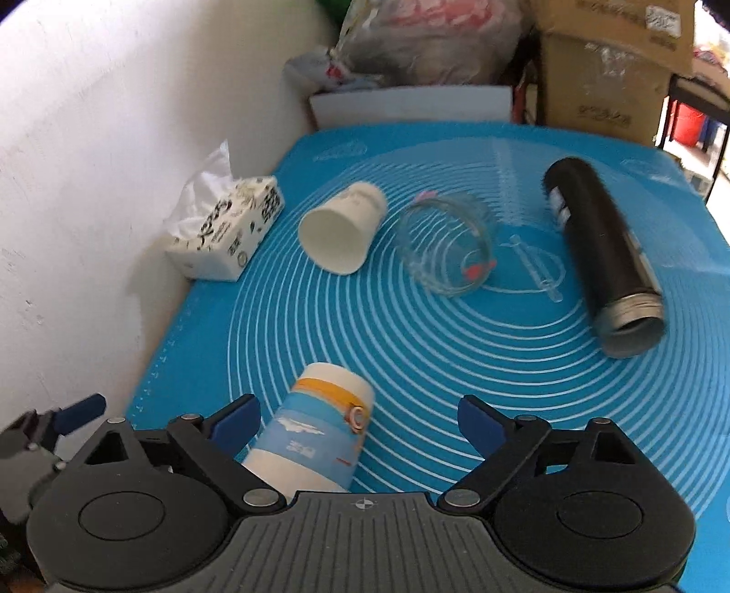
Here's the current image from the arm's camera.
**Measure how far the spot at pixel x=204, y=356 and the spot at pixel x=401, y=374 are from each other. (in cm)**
18.8

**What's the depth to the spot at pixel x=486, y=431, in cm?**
11.3

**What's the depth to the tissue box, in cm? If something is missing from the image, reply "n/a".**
32.4

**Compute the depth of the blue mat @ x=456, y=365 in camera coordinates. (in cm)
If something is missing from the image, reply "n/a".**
24.7

